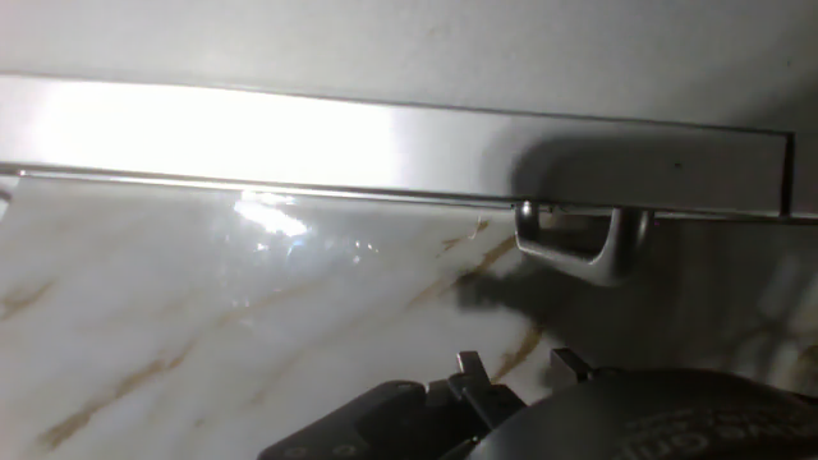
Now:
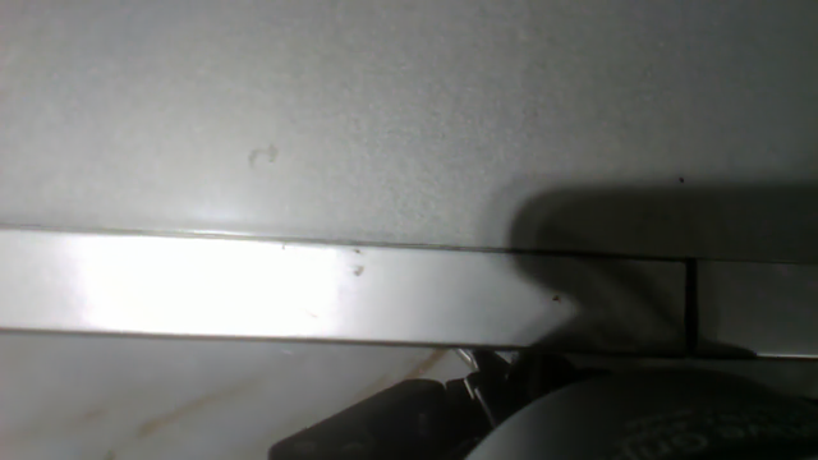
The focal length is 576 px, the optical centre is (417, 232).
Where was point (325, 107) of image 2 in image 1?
out of view
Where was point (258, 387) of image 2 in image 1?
[327, 287]
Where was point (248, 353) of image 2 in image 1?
[317, 255]
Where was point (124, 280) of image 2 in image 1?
[325, 139]
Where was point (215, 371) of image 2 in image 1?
[287, 271]
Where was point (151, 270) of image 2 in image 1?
[346, 131]
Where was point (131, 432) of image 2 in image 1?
[212, 323]
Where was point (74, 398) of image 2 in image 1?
[160, 292]
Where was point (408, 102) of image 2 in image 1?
out of view
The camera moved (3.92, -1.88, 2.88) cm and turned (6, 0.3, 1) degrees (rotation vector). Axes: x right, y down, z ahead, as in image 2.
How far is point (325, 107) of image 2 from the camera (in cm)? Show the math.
Match in image 1: out of view, so can't triangulate
Depth by eye ~ 13.5 cm
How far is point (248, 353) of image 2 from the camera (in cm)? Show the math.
Match in image 1: (317, 255)
Lens distortion: small
Without the rotation = (317, 255) rotated by (-6, -0.3, -1) degrees = (314, 318)
Parallax in x = 314 - 248 = 66 px
Pixels from centre = 314 - 417 = -103 px
Depth = (focal length * move right - pixels from centre * move ahead) / parallax = (576 * 3.92 - (-103) * 2.88) / 66 = (2257.92 - (-296.64)) / 66 = 2554.56 / 66 = 38.7 cm
